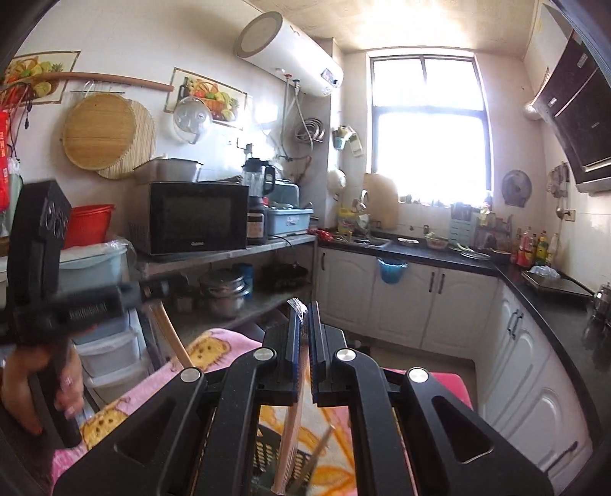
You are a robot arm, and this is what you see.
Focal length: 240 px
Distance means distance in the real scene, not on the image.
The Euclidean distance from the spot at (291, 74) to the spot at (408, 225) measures 149.6 cm.
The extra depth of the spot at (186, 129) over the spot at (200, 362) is 45.7 cm.
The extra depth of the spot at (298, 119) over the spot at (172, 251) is 96.9 cm.
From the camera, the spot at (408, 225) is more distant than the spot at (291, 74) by 50.6 cm.
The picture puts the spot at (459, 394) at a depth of 42.1 cm.
